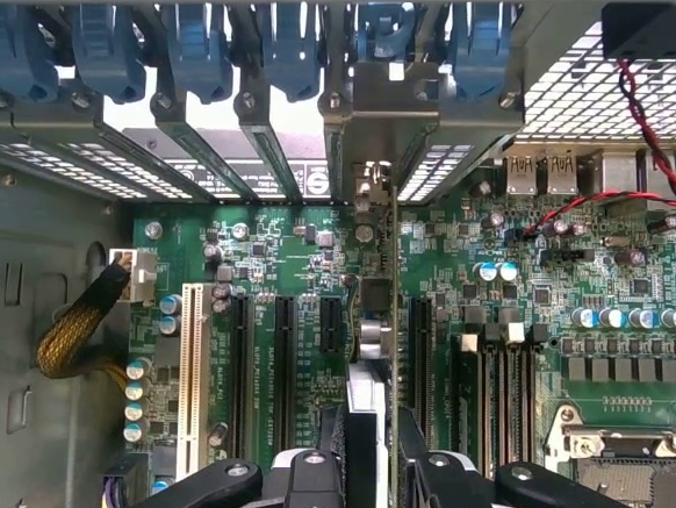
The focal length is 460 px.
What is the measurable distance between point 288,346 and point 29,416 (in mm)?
102

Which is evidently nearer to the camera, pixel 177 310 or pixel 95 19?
pixel 95 19

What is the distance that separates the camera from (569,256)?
0.209m

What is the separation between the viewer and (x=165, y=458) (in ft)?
0.675

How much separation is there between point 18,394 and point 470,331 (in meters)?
0.180

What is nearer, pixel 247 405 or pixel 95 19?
pixel 95 19

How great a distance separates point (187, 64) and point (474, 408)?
17.8 centimetres

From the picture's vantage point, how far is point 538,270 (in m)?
0.215

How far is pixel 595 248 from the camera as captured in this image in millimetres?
216

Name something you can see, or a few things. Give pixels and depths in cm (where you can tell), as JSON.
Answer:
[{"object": "green motherboard", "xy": [286, 257], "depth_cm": 21.7}, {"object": "processor socket", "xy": [627, 455], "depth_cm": 20.7}, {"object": "yellow braided cable", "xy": [77, 327]}, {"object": "blue latches", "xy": [193, 47], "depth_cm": 9.3}, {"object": "gpu", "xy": [378, 337]}]

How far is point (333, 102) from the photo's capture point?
0.108 metres

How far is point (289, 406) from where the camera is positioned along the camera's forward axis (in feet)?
0.690

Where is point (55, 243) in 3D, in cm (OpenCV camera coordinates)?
(-10.7, -0.4, 17.0)

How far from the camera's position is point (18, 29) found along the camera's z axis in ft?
0.306

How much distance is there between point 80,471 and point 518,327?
0.636 ft

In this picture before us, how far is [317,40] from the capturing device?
9.8cm

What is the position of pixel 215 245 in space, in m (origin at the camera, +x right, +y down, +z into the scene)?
(-0.058, -0.004, 0.215)
